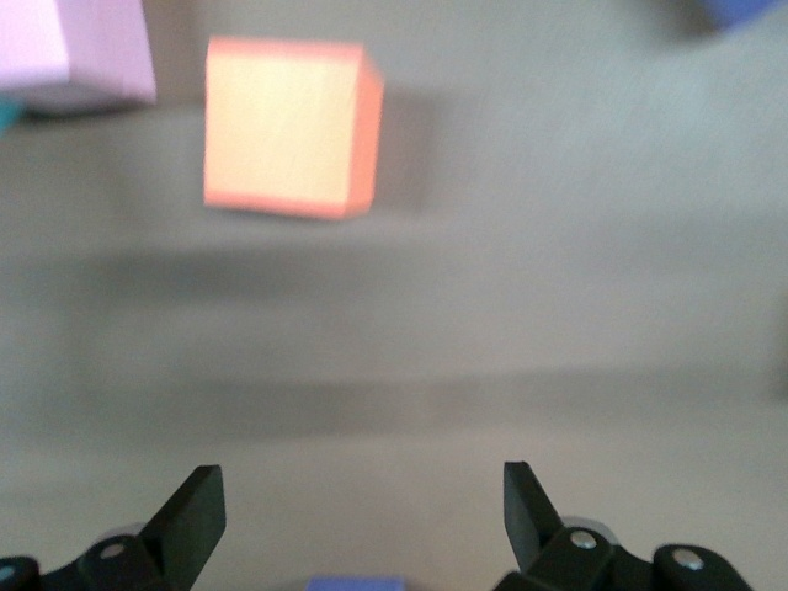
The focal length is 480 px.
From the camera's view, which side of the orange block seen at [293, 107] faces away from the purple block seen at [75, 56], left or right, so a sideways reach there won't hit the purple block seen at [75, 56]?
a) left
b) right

b) right

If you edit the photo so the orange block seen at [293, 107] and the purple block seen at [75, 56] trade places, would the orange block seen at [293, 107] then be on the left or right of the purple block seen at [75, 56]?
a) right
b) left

b) left

